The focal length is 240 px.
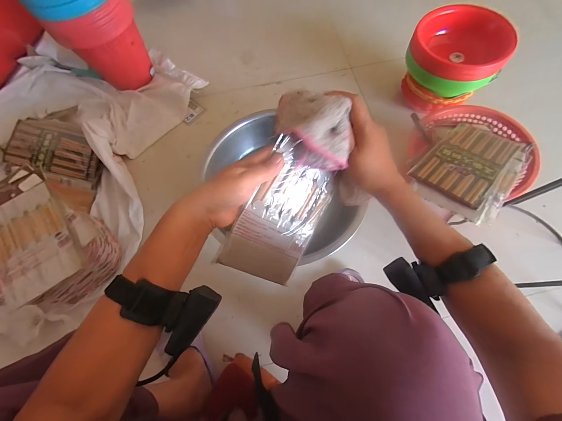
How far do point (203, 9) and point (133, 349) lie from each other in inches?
51.38

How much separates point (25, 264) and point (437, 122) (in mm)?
905

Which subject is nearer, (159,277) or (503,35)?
(159,277)

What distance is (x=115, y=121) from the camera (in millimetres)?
735

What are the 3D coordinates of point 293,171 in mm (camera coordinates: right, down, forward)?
(17, -51, 313)

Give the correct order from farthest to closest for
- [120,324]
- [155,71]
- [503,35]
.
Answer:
[155,71] → [503,35] → [120,324]

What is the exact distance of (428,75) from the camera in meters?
0.657

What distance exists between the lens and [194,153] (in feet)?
2.394

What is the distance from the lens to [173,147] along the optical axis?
0.737m

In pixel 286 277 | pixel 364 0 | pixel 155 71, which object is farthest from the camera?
pixel 364 0

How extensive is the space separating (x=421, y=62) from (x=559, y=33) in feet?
4.355

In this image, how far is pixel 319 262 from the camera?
23.27 inches

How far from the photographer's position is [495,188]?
0.453 meters

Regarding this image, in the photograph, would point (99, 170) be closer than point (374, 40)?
Yes

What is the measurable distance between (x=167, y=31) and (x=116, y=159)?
0.646m

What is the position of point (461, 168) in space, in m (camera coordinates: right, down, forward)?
(0.355, -0.082, 0.472)

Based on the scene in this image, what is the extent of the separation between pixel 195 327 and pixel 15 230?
1.403 feet

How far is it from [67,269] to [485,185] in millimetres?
756

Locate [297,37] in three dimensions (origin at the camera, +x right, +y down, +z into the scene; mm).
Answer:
(74, -761, 1060)

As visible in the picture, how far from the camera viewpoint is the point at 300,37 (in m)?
1.063

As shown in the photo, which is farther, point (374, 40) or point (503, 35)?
point (374, 40)

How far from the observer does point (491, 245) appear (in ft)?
2.129

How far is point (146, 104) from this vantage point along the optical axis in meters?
0.773
